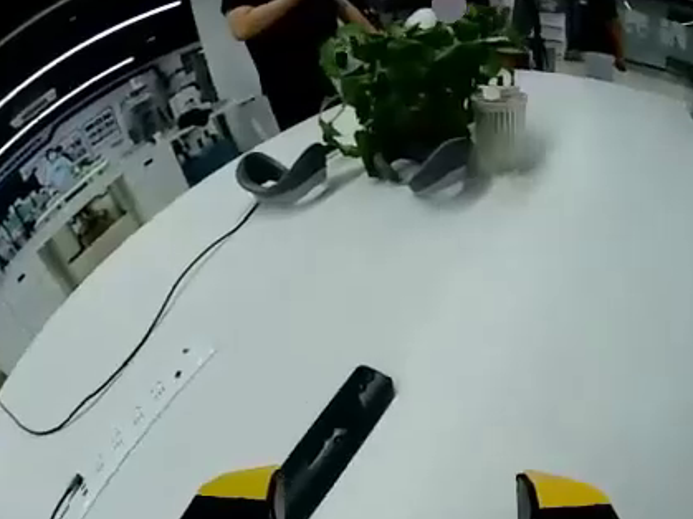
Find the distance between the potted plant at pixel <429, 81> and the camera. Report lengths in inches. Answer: 17.9 inches.
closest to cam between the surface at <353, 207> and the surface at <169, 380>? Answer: The surface at <169, 380>.
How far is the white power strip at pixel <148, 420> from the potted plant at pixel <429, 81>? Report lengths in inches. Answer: 22.3 inches.
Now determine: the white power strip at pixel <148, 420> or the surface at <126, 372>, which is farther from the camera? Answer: The surface at <126, 372>.
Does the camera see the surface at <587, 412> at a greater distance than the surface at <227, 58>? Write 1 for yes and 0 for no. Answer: 0
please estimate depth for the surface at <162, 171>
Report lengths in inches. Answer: 83.8 inches.
